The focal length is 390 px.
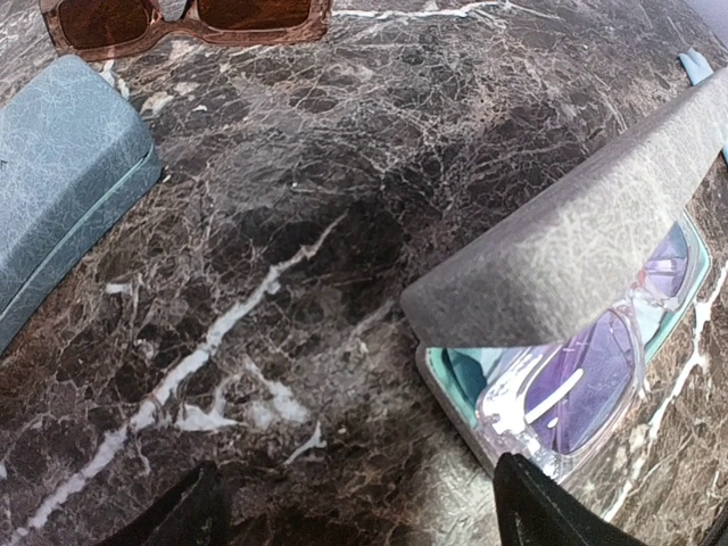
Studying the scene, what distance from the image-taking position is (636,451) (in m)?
0.128

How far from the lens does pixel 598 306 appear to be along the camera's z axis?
51 mm

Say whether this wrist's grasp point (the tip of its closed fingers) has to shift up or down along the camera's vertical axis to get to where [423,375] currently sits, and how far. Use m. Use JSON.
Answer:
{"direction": "up", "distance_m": 0.022}

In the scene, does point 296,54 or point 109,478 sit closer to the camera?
point 109,478

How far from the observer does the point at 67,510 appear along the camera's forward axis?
0.319 ft

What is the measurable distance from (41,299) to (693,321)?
11.67 inches

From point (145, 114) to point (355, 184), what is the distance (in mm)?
98

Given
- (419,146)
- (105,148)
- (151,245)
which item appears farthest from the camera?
(419,146)

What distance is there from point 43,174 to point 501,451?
16.6cm

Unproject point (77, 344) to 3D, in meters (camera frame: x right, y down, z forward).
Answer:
(-0.100, 0.025, 0.115)

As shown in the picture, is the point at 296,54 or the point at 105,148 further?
the point at 296,54

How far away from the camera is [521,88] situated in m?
0.172

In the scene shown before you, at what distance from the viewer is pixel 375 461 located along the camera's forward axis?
11.8cm

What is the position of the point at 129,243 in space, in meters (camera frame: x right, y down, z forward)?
(-0.083, -0.011, 0.127)

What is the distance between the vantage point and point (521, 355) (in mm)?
108

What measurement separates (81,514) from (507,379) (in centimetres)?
15.4

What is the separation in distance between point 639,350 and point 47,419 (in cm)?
21.3

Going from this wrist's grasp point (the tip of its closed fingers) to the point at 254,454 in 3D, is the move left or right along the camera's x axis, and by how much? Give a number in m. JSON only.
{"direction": "left", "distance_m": 0.035}

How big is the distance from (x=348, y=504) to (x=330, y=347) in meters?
0.053

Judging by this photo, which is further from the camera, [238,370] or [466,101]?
[466,101]

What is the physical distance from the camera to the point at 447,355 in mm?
115

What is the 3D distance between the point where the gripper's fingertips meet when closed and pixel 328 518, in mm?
34

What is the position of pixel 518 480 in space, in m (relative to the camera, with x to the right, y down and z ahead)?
(0.038, 0.048, 0.078)

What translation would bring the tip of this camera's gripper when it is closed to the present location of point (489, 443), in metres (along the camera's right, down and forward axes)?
(0.037, -0.004, 0.011)

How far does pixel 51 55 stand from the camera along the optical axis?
0.484ft

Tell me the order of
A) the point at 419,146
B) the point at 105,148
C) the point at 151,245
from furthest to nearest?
the point at 419,146 > the point at 151,245 > the point at 105,148

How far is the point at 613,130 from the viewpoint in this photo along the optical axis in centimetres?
17.5
